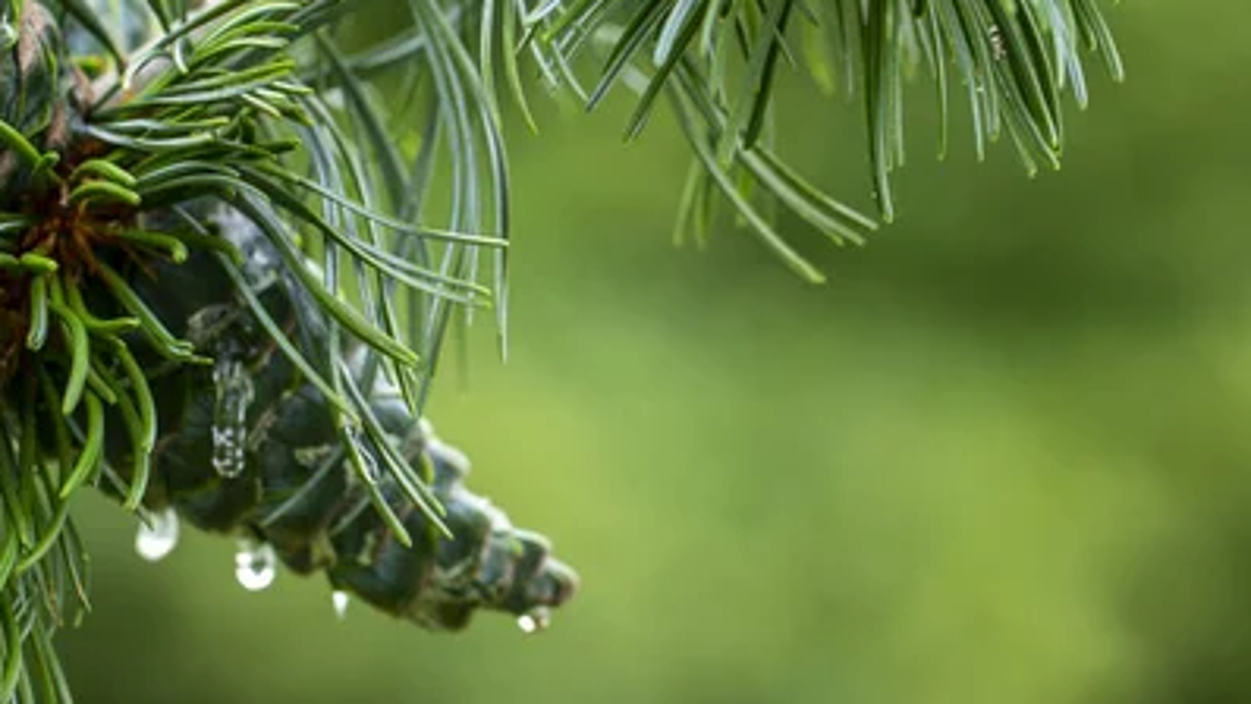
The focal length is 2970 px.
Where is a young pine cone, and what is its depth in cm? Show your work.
Location: (306, 460)
Edge pixels: (139, 275), (539, 627)
Apparent size = sqrt((539 - 139)**2 + (627 - 275)**2) = 533 px
Physical size ~ 7.1 cm
Depth = focal length * physical size / apparent size = 2970 * 7.1 / 533 = 39.6 cm
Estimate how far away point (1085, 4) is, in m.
0.365
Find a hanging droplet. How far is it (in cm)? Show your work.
Location: (231, 416)
Edge pixels: (227, 476), (234, 356)
Apparent size = sqrt((234 - 227)**2 + (476 - 356)**2) = 120 px
Physical size ~ 1.6 cm
Depth = focal length * physical size / apparent size = 2970 * 1.6 / 120 = 39.6 cm
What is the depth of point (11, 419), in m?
0.386
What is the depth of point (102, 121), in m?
0.390
